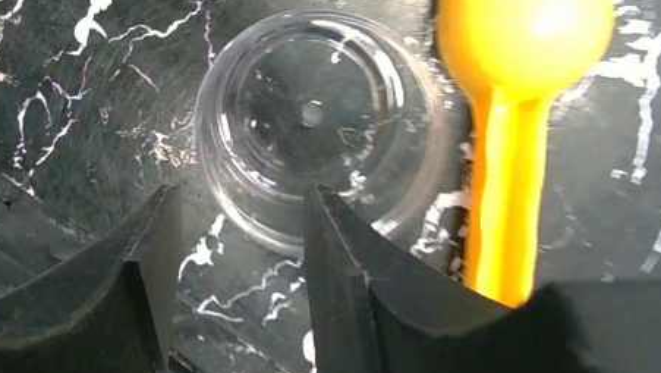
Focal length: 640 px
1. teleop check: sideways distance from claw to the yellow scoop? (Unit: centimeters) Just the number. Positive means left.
-9.6
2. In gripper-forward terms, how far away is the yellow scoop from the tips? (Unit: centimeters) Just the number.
7.9
